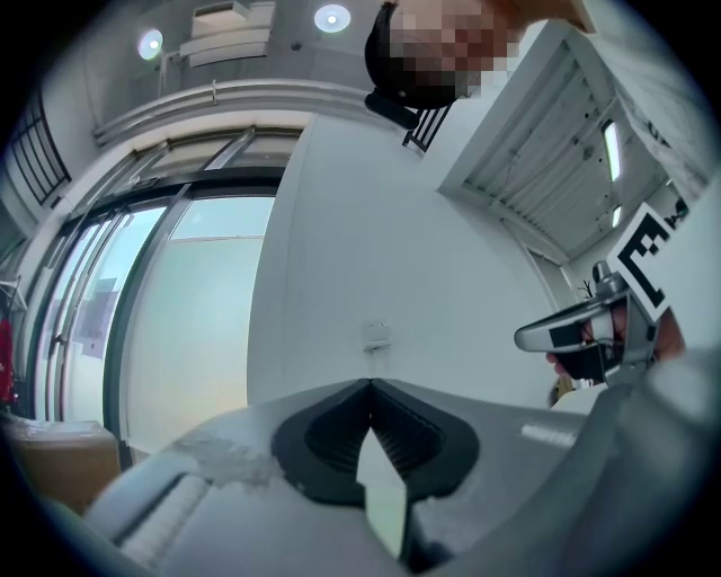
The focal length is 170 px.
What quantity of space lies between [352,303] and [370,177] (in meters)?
0.960

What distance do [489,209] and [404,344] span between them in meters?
1.864

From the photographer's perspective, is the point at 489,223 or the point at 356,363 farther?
the point at 489,223

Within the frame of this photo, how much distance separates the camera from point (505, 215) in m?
1.582

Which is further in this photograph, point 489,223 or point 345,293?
point 489,223

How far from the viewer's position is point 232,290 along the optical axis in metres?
0.738

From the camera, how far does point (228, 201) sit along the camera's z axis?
3.338 feet

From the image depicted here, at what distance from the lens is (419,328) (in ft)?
1.950

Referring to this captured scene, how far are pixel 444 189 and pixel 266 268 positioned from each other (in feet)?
4.845

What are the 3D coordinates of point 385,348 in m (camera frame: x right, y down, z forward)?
(0.067, 0.181, 0.526)

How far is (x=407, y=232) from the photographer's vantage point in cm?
83.9

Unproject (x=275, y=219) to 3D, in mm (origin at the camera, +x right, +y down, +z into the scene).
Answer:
(-366, -300, 617)

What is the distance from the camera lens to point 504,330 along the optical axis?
2.403ft

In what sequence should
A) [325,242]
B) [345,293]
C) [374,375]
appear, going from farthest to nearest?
[325,242] → [345,293] → [374,375]

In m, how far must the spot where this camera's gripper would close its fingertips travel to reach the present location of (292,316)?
0.441

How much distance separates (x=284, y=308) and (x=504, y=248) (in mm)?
1673

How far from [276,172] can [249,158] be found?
100.3cm

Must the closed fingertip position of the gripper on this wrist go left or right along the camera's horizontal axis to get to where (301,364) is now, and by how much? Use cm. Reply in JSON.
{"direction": "left", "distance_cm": 18.2}

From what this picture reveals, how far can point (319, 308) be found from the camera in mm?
524

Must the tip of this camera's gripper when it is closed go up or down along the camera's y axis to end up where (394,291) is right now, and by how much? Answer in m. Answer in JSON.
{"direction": "up", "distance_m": 0.057}

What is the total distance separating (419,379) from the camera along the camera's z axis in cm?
50.4

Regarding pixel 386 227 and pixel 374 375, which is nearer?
pixel 374 375

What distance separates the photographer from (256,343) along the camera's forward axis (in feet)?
1.309

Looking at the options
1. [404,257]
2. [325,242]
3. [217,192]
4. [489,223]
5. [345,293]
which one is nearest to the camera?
[345,293]

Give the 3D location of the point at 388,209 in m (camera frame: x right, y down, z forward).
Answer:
(0.131, -0.471, 0.897)

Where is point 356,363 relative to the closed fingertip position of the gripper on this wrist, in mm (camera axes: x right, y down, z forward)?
(-32, 156, 367)

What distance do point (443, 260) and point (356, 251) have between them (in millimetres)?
460
